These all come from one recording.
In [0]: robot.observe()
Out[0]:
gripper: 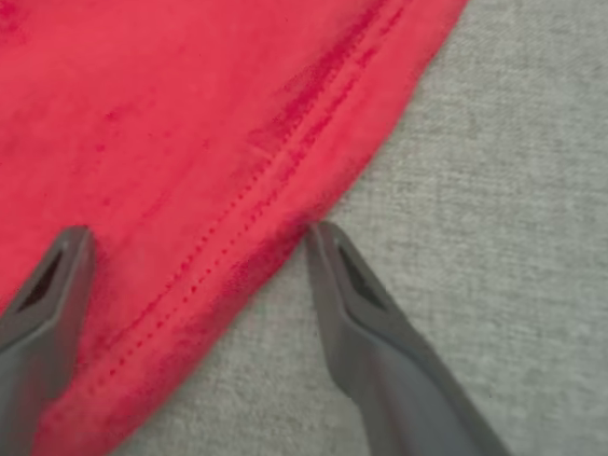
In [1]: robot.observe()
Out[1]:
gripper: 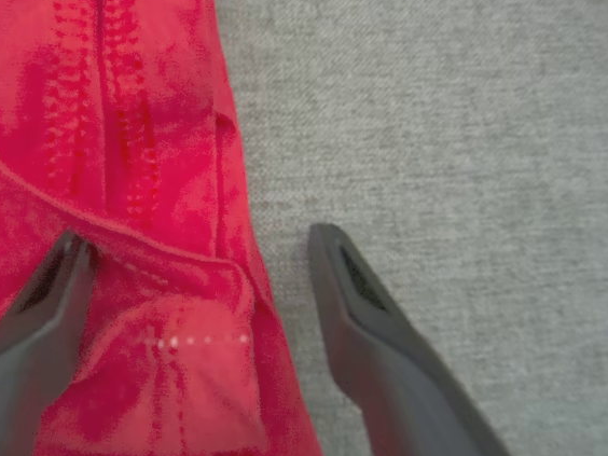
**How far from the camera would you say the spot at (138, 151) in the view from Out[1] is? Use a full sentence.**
The spot at (138, 151) in the view from Out[1] lies at roughly 9.0 centimetres from the camera.

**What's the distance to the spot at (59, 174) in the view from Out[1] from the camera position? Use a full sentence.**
From the lens, the spot at (59, 174) in the view from Out[1] is about 8.1 centimetres away.

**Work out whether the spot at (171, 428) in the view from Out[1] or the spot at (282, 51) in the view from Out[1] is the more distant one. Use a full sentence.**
Looking at the spot at (171, 428) in the view from Out[1] and the spot at (282, 51) in the view from Out[1], the one further back is the spot at (282, 51) in the view from Out[1].

